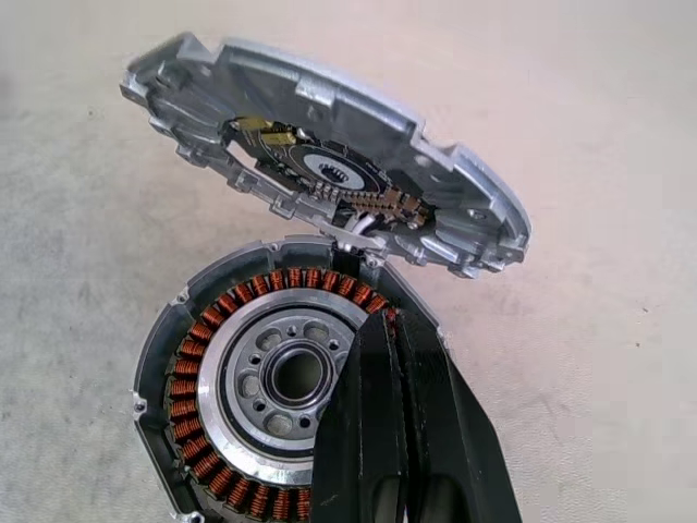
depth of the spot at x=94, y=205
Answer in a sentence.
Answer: The depth of the spot at x=94, y=205 is 17.0 cm.
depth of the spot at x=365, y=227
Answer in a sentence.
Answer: The depth of the spot at x=365, y=227 is 11.1 cm.
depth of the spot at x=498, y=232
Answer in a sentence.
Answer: The depth of the spot at x=498, y=232 is 8.0 cm.
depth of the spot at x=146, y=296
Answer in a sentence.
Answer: The depth of the spot at x=146, y=296 is 15.0 cm.
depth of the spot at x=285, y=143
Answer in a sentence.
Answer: The depth of the spot at x=285, y=143 is 8.8 cm.
